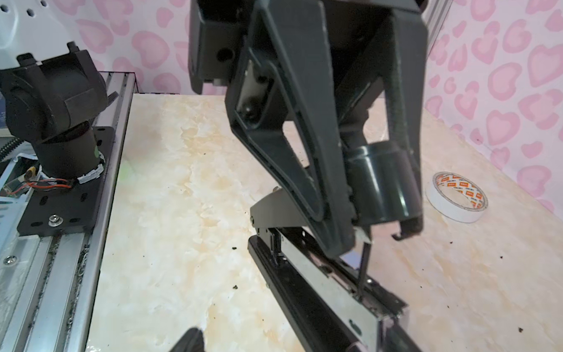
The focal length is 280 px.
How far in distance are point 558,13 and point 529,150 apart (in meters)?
0.235

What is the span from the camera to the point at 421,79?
10.7 centimetres

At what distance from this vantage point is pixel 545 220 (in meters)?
0.469

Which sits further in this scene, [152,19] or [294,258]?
[152,19]

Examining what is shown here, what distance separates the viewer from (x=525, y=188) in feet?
1.826

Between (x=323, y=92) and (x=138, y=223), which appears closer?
(x=323, y=92)

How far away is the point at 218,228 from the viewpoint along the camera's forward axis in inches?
14.27

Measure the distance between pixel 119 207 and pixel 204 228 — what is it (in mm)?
112

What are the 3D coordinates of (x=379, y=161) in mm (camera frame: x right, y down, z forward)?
(30, -4, 86)

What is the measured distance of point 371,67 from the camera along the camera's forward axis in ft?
0.387

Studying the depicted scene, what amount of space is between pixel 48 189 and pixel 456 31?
0.867m

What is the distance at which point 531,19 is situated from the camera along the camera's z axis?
537 millimetres

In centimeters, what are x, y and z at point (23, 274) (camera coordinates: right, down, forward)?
(-25.4, 9.1, 28.6)

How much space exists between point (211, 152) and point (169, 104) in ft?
0.543

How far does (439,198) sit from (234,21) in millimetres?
440

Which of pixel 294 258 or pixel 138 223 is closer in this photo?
pixel 294 258

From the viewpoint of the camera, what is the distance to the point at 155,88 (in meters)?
0.669

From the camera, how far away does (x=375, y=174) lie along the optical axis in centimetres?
8.6

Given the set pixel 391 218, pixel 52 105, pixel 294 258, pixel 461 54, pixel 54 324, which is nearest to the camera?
pixel 391 218

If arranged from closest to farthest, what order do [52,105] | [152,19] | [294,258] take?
[294,258] < [52,105] < [152,19]

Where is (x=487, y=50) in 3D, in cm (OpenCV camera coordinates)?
(46.4, -26.5, 62.0)

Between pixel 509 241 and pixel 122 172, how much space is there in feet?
1.921

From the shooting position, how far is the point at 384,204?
0.280ft
